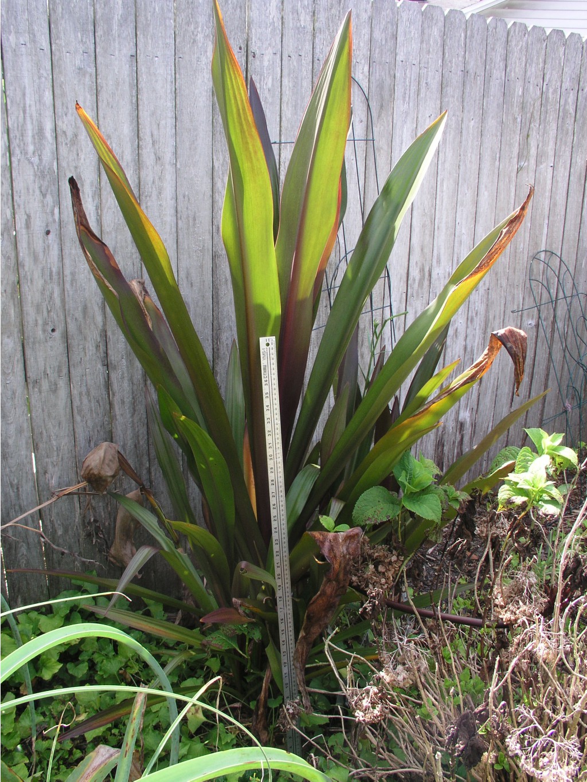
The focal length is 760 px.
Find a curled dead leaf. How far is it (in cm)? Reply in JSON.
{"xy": [327, 596], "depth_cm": 147.0}
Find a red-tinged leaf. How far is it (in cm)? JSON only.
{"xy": [176, 321], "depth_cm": 158.9}
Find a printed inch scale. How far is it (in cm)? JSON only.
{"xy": [278, 528], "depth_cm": 155.7}
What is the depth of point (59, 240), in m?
1.95
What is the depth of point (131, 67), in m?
1.95
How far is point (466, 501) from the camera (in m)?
1.53
